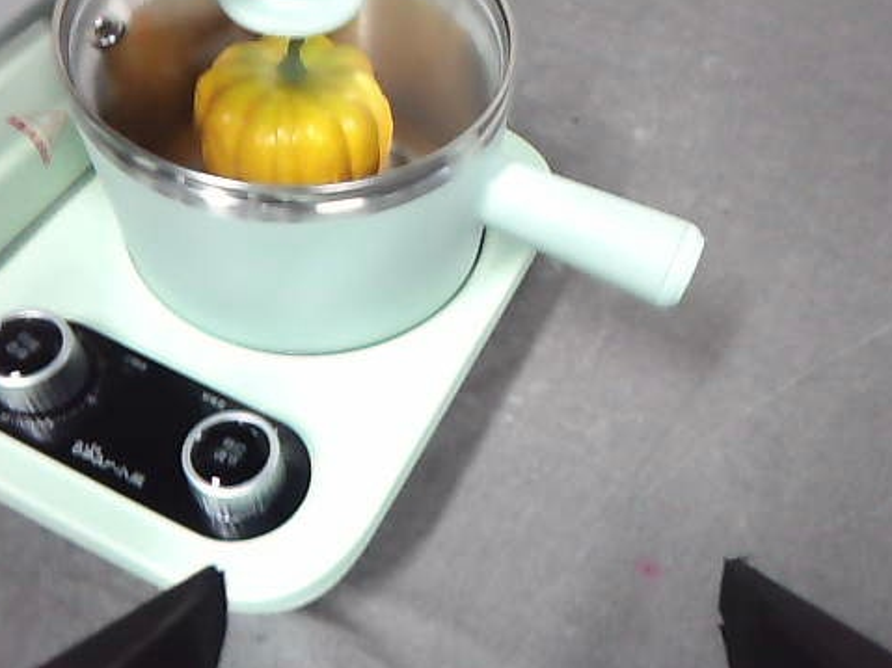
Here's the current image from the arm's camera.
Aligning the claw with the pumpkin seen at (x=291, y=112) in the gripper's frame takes 7 centimetres left and 5 centimetres up.
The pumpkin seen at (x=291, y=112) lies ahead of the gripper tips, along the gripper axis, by 24 centimetres.
